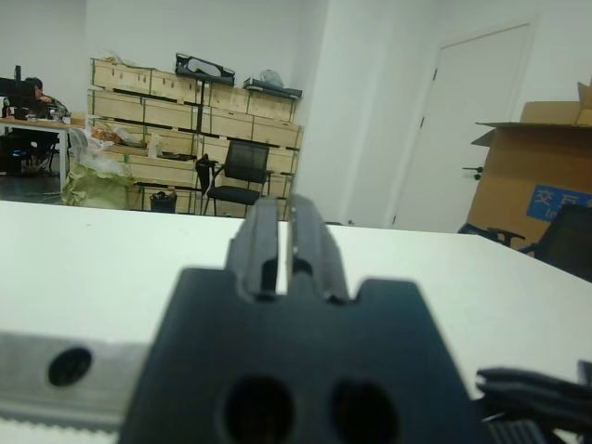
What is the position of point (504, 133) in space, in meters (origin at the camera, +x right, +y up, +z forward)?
(1.351, 0.577, 1.850)

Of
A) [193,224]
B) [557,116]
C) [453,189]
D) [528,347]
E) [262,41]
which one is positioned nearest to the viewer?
[528,347]

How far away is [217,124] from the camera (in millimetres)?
2581

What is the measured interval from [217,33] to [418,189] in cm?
255.3

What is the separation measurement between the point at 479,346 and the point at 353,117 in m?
2.59

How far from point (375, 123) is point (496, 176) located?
1.19m

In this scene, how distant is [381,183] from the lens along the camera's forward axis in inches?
113.99

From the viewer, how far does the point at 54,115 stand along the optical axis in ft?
8.24

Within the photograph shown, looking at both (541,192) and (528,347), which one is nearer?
(528,347)

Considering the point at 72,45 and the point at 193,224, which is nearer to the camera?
the point at 193,224

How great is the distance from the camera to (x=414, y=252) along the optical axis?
60.5cm

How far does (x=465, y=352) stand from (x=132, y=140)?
268.7 cm

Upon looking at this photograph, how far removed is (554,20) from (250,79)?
2256 millimetres

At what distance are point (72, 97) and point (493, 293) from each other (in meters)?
3.83

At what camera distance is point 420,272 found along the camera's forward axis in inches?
19.96

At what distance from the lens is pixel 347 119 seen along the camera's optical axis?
103.55 inches

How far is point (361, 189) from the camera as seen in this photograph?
9.407 ft

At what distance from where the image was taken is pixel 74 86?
9.013 feet

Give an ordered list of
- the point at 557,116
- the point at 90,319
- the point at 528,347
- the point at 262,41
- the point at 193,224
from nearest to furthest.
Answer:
the point at 90,319 < the point at 528,347 < the point at 193,224 < the point at 557,116 < the point at 262,41

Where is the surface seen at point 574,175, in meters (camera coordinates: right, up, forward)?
(1.459, 0.246, 1.475)

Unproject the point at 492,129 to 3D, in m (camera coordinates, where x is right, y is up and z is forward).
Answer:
(1.412, 0.667, 2.051)

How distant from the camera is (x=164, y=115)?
2457 millimetres

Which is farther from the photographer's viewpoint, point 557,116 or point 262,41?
point 262,41
